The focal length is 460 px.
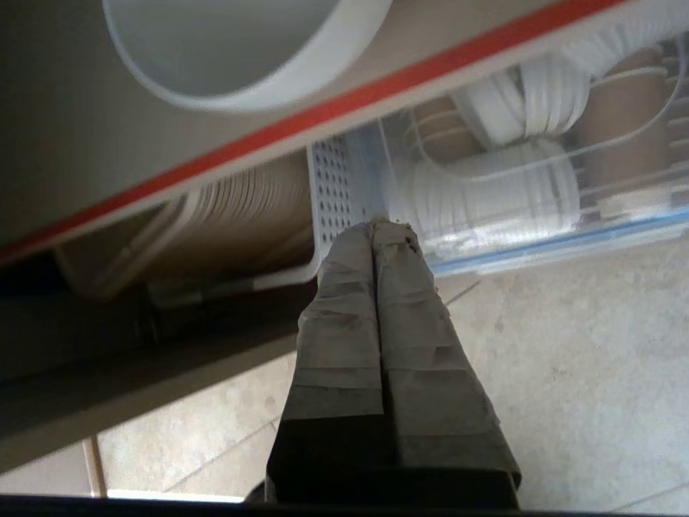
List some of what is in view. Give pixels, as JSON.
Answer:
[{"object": "clear bin", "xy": [591, 215]}]

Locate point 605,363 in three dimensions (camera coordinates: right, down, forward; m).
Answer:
(0.334, 0.135, 0.596)

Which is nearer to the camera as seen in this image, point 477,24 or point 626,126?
point 477,24

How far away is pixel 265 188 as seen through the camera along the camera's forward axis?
0.438m

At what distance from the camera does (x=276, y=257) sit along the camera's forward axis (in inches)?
21.39

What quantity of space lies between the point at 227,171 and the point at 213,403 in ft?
2.578

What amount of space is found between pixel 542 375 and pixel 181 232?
1.665ft

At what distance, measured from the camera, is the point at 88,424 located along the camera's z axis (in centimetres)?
23.4

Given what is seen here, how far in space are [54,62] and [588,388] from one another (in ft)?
2.174

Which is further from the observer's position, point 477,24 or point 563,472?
point 563,472

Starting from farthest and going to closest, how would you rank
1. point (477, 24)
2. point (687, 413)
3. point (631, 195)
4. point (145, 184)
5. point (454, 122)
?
1. point (687, 413)
2. point (454, 122)
3. point (631, 195)
4. point (145, 184)
5. point (477, 24)

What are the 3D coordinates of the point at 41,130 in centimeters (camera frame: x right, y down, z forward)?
(-19.7, -8.3, 29.5)

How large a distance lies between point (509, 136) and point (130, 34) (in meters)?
0.289

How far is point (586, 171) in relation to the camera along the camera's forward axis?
344 mm

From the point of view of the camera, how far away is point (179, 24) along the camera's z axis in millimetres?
180

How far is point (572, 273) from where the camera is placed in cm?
61.1

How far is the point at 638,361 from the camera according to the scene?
57.9 centimetres

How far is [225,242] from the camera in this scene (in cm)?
44.9
